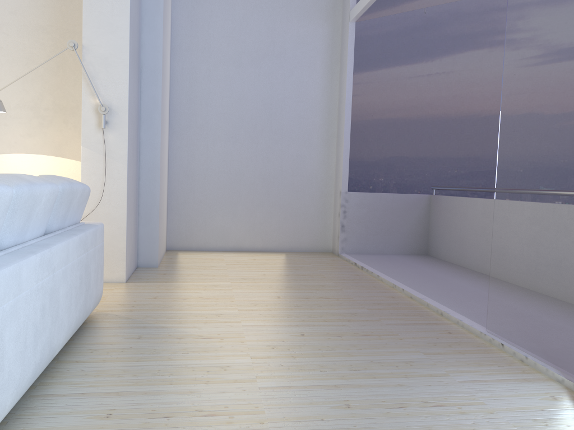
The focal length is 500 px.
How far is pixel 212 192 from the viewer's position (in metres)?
5.97

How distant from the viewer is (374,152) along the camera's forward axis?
9.45m

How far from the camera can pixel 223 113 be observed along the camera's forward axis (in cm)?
592

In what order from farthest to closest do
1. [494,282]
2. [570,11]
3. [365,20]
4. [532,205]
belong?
[365,20]
[494,282]
[532,205]
[570,11]

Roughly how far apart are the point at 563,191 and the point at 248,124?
418cm

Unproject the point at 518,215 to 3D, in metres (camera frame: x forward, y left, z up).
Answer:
(2.64, -1.23, 0.00)

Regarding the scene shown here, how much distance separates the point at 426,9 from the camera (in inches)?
343

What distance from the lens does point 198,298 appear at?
361 centimetres

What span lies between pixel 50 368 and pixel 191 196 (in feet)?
12.6

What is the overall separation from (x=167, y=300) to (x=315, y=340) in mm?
1257

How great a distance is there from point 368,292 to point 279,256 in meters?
1.93

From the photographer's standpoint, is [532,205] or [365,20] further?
[365,20]

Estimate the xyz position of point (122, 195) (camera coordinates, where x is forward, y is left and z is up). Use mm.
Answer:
(3976, 1316, 159)

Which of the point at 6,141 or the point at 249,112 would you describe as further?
the point at 249,112

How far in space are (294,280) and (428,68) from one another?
588cm

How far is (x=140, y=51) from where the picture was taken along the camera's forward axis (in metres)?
4.56

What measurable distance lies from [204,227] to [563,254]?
170 inches

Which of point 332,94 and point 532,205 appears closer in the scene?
point 532,205

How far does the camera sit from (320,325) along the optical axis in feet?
9.99

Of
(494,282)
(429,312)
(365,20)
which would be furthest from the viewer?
(365,20)

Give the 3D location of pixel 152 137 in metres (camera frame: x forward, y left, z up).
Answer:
(4.68, 1.27, 0.73)

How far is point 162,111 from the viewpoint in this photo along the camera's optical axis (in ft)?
15.9

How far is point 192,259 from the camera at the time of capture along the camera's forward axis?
5.32 m
